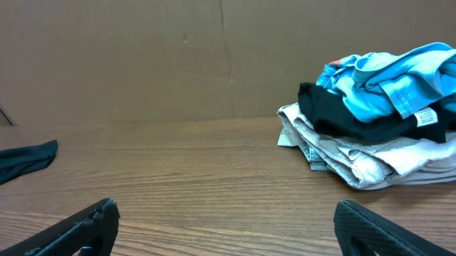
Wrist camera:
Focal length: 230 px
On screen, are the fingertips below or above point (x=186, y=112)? below
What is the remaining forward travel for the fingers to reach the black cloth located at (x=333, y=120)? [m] about 0.232 m
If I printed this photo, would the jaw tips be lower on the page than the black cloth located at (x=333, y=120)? yes
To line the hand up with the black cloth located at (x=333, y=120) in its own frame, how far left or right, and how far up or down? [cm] 15.1 cm right, 5.7 cm down
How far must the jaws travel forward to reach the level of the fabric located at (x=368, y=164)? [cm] about 19.0 cm
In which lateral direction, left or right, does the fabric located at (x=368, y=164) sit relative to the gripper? right
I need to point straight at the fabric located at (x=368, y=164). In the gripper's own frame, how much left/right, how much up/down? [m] 0.190 m right, 0.103 m down
